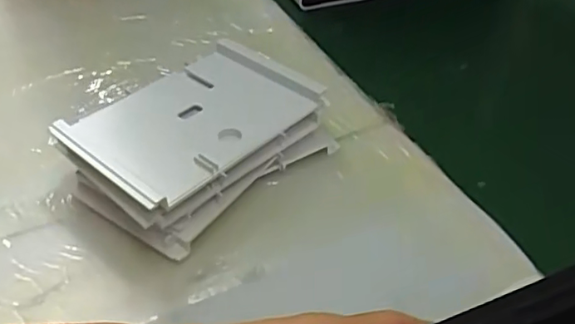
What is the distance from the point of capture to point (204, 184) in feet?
1.328

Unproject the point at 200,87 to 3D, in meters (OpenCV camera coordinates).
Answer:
(-0.075, -0.064, 0.493)

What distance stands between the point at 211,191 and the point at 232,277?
2.52 inches

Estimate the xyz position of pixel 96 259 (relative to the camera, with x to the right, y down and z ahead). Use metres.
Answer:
(-0.140, 0.072, 0.417)

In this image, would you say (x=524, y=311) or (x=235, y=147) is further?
(x=235, y=147)

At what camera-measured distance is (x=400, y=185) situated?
47.1 centimetres

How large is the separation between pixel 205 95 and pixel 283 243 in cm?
14.9

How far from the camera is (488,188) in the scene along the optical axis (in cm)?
113.8

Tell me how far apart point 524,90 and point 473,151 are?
0.159m

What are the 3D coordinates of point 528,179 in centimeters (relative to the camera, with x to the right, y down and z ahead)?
(48.3, 3.6, 114.2)

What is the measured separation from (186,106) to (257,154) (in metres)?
0.076

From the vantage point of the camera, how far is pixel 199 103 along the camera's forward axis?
47.6cm

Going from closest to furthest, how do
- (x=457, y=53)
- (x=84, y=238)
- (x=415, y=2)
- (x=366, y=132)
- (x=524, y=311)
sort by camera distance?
1. (x=524, y=311)
2. (x=84, y=238)
3. (x=366, y=132)
4. (x=415, y=2)
5. (x=457, y=53)

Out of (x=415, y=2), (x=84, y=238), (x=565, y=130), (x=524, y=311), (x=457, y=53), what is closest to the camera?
(x=524, y=311)

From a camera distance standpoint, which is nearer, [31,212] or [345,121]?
[31,212]

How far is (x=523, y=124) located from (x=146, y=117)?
0.837m

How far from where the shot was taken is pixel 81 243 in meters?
0.428

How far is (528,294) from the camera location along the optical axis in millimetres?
235

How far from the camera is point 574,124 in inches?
41.55

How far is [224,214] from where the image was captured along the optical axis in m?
0.437

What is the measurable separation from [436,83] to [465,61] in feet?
0.198

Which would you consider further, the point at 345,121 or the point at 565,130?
the point at 565,130

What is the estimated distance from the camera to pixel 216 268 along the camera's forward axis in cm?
41.0
